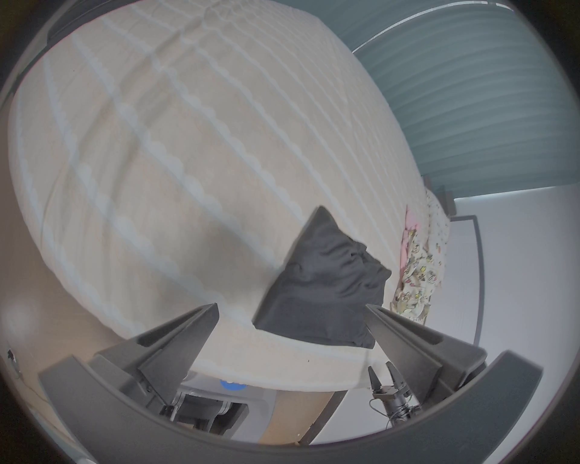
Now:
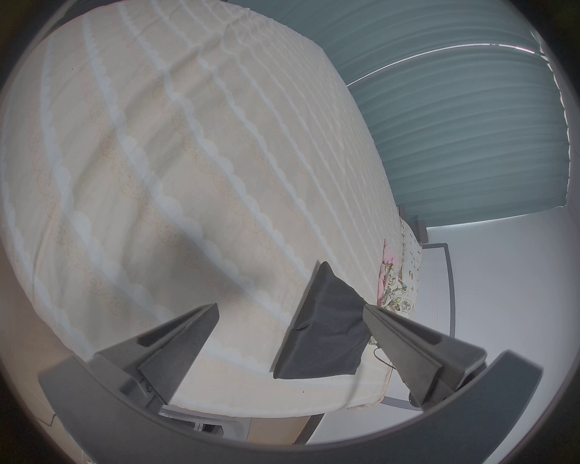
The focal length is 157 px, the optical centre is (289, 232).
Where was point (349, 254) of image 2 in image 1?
[361, 210]
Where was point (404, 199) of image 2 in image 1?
[428, 168]
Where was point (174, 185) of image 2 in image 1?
[159, 131]
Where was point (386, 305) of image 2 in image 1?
[410, 275]
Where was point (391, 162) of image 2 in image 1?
[411, 127]
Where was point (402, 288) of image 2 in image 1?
[427, 257]
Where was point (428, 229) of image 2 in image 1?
[455, 201]
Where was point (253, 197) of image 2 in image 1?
[238, 139]
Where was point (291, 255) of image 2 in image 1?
[284, 197]
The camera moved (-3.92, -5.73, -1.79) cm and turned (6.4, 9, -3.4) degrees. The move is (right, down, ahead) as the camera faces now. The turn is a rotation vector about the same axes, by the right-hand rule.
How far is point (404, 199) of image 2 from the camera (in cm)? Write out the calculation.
In image 1: (428, 168)
Lens distortion: too large to triangulate
Depth ≈ 147.1 cm
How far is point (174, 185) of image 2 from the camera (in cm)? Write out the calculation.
In image 1: (159, 131)
Lens distortion: too large to triangulate
Depth ≈ 12.3 cm
